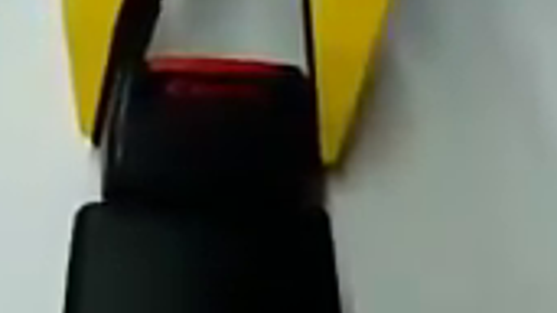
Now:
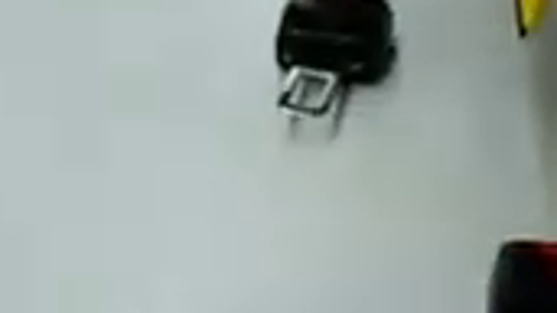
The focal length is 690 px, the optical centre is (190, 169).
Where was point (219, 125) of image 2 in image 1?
out of view
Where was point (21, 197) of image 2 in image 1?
out of view
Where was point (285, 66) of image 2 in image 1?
out of view
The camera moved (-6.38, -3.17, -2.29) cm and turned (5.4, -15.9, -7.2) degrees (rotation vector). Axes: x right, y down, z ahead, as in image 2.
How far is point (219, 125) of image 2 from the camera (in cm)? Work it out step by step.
In image 1: out of view, so can't triangulate
Estimated depth ≈ 28.7 cm
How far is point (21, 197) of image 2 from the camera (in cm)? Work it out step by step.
In image 1: out of view, so can't triangulate
Estimated depth ≈ 26.9 cm
